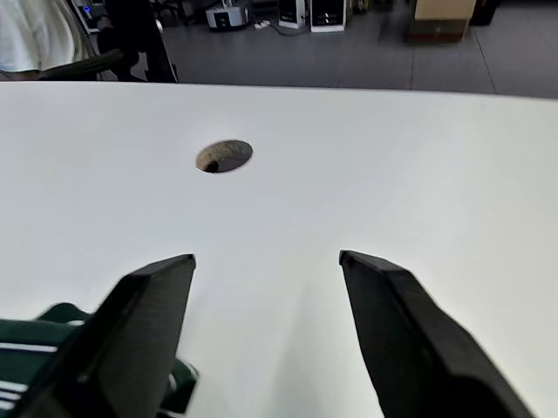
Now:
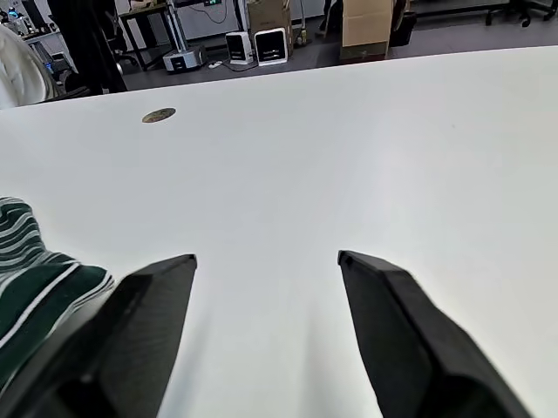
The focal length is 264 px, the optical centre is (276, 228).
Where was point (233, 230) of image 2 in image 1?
out of view
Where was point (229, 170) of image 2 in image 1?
hidden
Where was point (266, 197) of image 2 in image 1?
out of view
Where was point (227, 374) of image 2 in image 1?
out of view
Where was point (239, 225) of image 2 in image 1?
out of view
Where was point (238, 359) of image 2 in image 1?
out of view
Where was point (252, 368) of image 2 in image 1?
out of view
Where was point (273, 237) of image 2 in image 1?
out of view
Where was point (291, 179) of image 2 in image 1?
out of view
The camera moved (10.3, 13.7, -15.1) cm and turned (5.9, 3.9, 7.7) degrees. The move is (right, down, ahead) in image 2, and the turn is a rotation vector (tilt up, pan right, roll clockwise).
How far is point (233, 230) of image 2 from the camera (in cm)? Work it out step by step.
In image 1: out of view, so can't triangulate
Estimated depth: about 21.0 cm
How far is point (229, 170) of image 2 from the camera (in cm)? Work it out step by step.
In image 1: hidden, so can't triangulate
Estimated depth: about 27.4 cm
